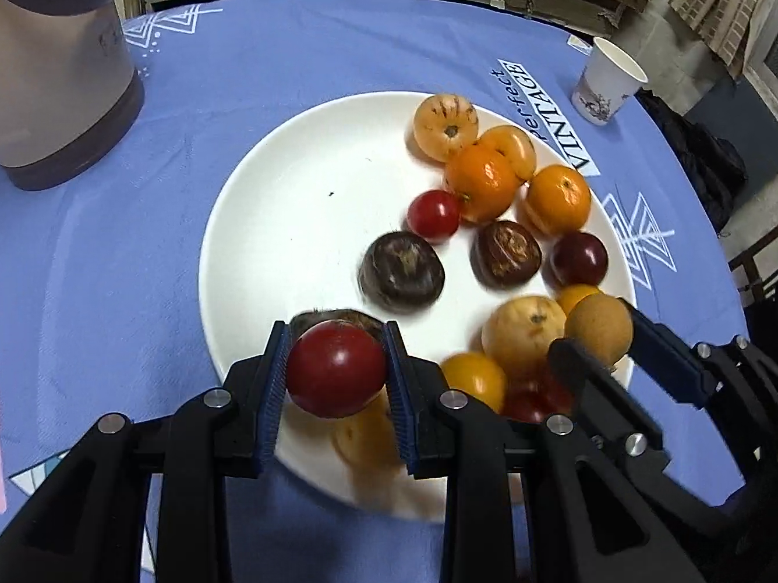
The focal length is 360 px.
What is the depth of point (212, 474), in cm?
5.5
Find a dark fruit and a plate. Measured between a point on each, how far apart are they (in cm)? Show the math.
Dark fruit: at (400, 268), depth ≈ 17.3 cm
Plate: at (333, 179), depth ≈ 22.5 cm
Difference in the image plane ≈ 6.2 cm
Depth difference = 22.5 - 17.3 = 5.2 cm
Total distance = √(difference in the image plane² + depth difference²) = √(6.2² + 5.2²) = 8.1 cm
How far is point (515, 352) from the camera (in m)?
0.145
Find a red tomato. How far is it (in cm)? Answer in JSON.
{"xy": [336, 366], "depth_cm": 9.9}
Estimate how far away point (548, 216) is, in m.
0.198
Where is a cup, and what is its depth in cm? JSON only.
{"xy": [611, 77], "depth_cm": 25.7}
